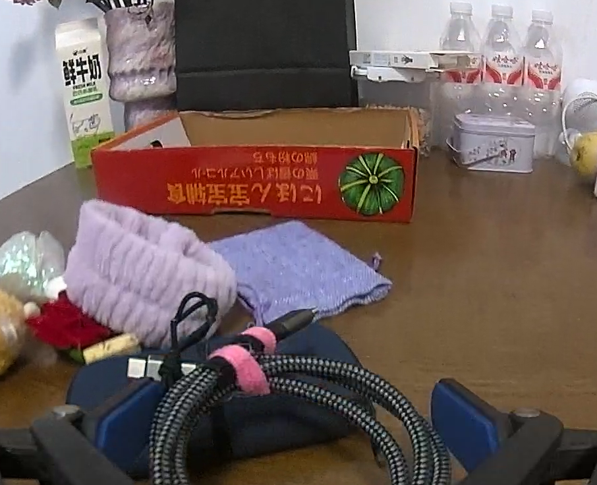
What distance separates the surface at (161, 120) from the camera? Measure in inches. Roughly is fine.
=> 25 in
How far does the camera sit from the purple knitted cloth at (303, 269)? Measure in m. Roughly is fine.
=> 0.35 m
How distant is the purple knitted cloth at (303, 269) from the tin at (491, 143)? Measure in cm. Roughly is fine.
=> 37 cm
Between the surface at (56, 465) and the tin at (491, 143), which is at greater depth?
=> The tin at (491, 143)
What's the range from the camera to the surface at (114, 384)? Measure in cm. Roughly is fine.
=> 21 cm
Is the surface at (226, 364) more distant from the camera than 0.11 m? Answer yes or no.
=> Yes
